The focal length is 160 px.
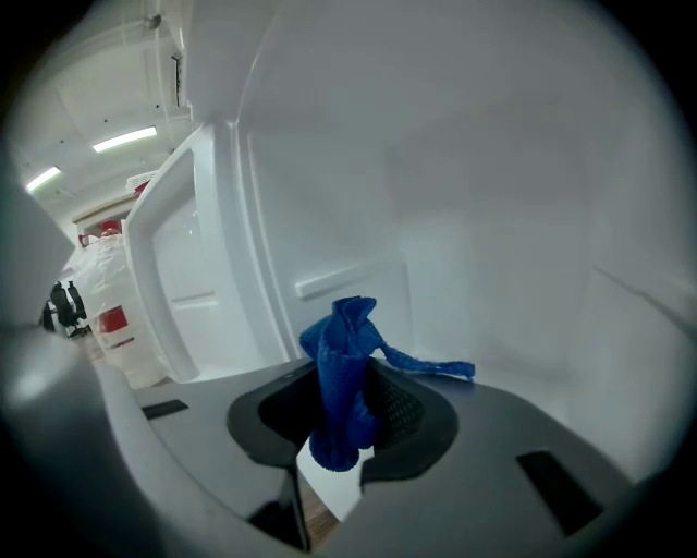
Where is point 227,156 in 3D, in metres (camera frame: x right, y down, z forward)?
(-0.108, -0.106, 0.106)

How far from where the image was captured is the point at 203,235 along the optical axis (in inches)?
4.91

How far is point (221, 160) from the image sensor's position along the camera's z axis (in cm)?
10.4

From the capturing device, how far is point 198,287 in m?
0.17

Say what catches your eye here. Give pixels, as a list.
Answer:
- blue cloth (346, 371)
- white cabinet (512, 217)

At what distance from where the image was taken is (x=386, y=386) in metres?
0.07

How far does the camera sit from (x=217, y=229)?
0.12 m

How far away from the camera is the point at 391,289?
0.593 ft

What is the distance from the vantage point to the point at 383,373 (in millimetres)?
78

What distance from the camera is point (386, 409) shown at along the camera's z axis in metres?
0.07

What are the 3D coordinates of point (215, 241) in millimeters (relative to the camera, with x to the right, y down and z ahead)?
(-119, -31, 121)
